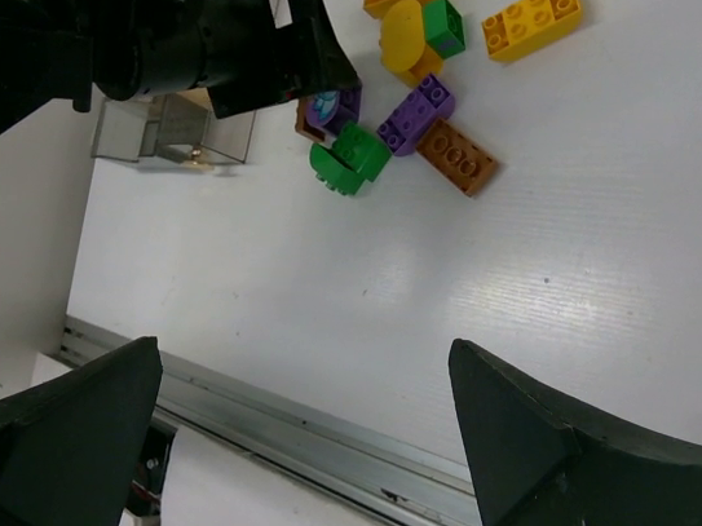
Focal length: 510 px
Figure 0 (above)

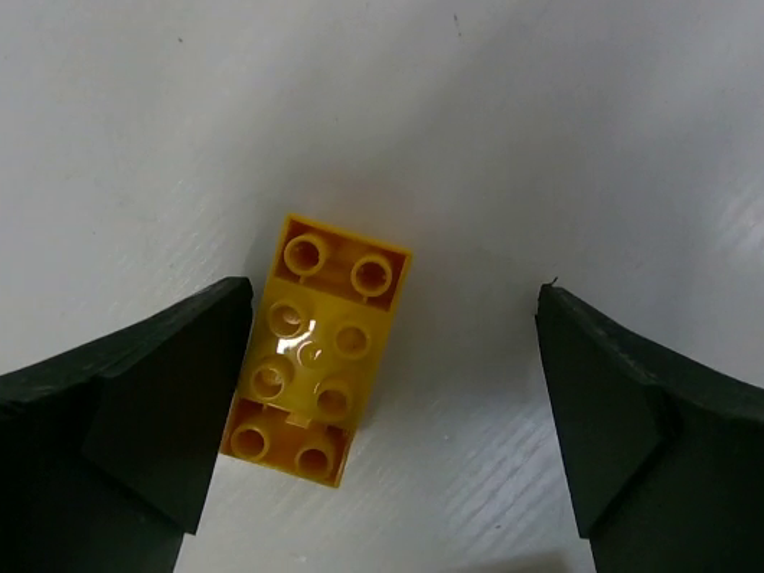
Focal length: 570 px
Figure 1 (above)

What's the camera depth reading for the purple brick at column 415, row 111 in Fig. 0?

about 15.6 inches

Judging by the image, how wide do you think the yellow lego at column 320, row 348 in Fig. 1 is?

about 1.2 inches

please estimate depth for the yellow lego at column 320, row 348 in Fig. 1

about 5.3 inches

